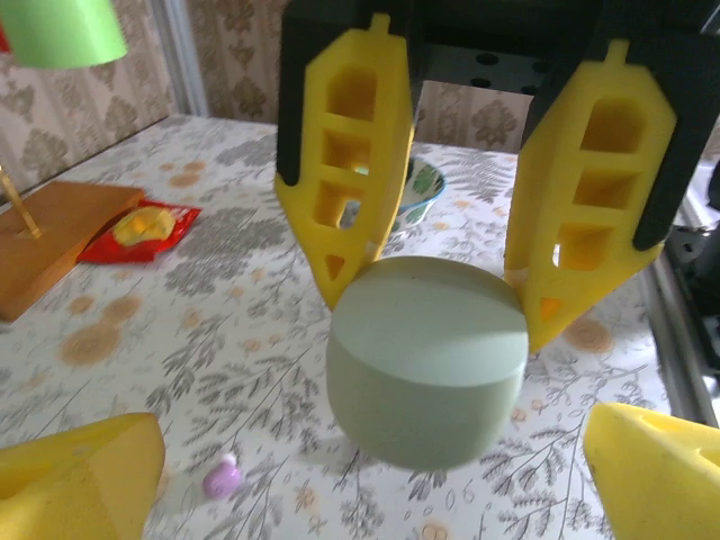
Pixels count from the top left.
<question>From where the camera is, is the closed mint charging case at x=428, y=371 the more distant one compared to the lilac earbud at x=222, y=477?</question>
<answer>no</answer>
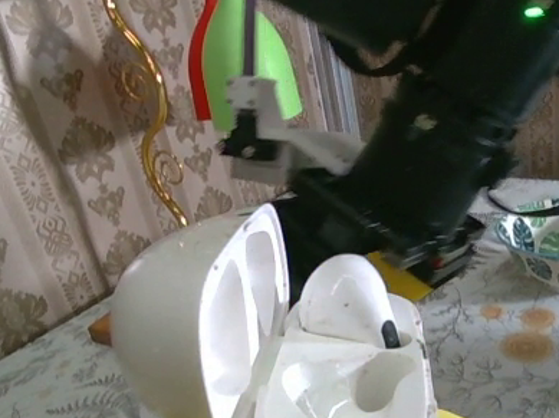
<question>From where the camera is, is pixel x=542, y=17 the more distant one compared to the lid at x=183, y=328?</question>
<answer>yes</answer>
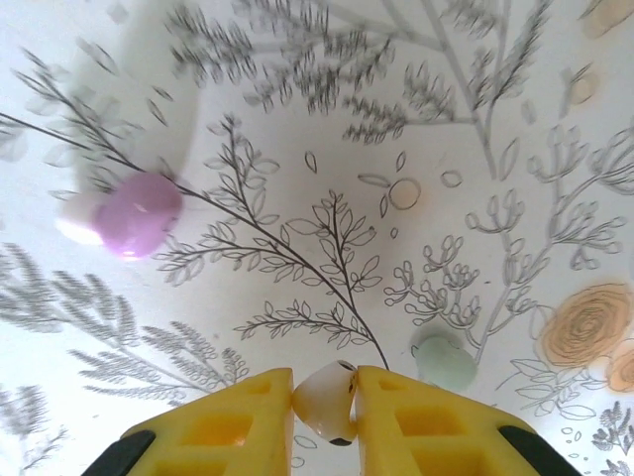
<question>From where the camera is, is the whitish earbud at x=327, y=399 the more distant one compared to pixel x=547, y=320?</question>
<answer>no</answer>
